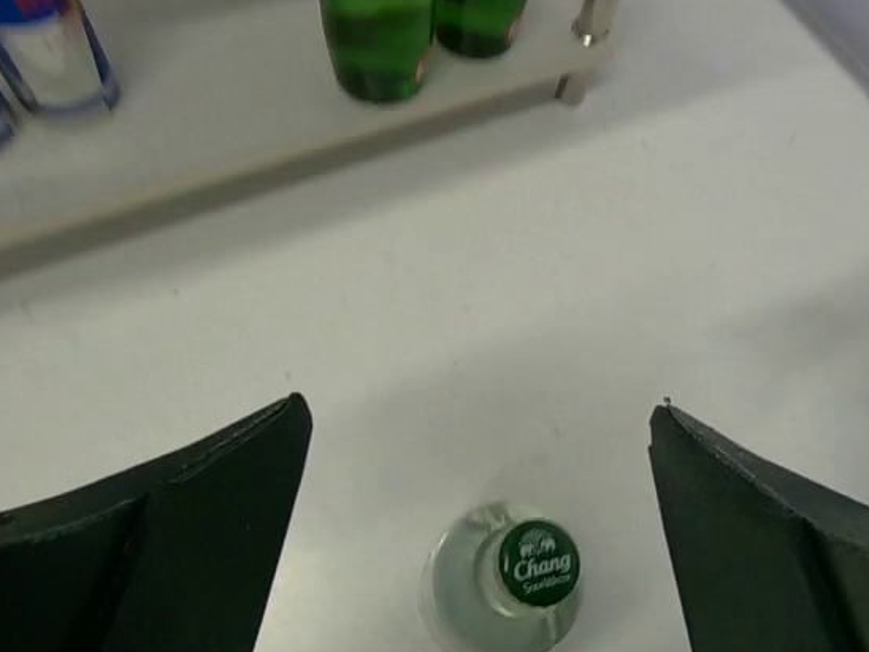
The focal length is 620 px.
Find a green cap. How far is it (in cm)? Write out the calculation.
Pixel: (538, 557)
Opposite edges: (539, 521), (539, 606)
Size in pixels = 606 - 521 = 85 px
Physical size ≈ 2.6 cm
Distance from the camera = focal length × physical size / size in pixels = 620 × 2.6 / 85 = 19.0 cm
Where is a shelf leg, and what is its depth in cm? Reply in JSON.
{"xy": [593, 21], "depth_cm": 45.8}
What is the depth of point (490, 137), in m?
0.50
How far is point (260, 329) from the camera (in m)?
0.39
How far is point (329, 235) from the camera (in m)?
0.43
